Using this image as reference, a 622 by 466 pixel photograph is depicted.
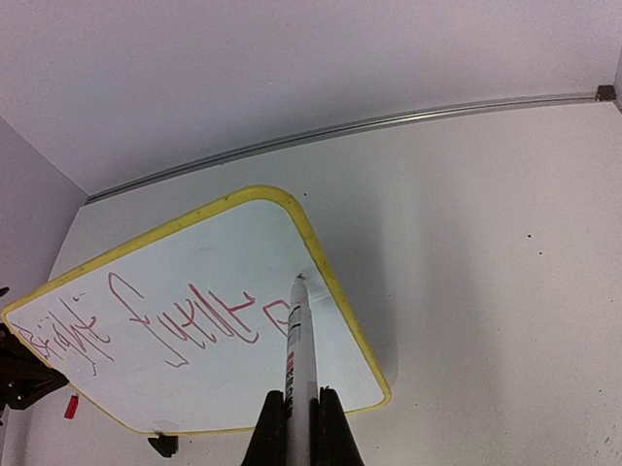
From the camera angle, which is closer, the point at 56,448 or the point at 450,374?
the point at 450,374

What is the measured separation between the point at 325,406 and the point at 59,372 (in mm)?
312

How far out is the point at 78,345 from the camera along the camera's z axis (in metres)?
0.220

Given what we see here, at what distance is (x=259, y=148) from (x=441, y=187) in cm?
31.6

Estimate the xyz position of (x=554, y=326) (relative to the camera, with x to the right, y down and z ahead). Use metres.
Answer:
(0.225, 0.084, 0.235)

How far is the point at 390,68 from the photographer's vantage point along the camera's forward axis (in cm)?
40.9

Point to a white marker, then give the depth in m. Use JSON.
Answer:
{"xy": [299, 340], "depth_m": 0.121}

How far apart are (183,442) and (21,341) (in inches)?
8.06

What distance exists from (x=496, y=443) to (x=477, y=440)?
0.017 metres

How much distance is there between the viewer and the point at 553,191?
0.298m

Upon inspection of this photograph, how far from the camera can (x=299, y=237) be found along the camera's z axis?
0.160 meters

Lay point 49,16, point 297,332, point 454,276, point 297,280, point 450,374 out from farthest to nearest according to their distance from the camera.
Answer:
point 49,16, point 454,276, point 450,374, point 297,280, point 297,332

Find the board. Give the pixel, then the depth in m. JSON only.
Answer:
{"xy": [204, 257], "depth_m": 0.167}

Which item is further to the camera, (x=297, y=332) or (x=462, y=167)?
(x=462, y=167)

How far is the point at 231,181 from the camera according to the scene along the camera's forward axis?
1.691 ft

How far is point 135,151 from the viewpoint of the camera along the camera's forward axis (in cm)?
61.1

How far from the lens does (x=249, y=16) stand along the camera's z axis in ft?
1.194

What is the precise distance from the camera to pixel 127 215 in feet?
1.977

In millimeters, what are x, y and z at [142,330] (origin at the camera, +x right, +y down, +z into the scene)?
(-109, 66, 203)
